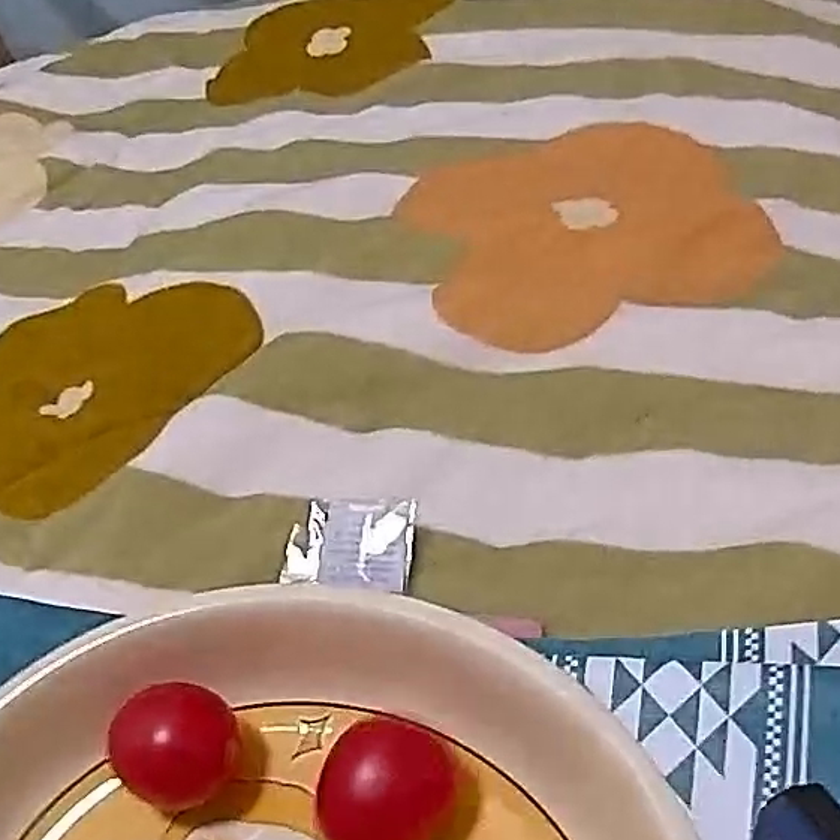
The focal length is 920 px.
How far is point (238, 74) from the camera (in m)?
0.945
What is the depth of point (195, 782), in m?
0.210
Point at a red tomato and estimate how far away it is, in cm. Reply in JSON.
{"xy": [171, 738], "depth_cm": 21.0}
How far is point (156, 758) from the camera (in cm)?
21.0
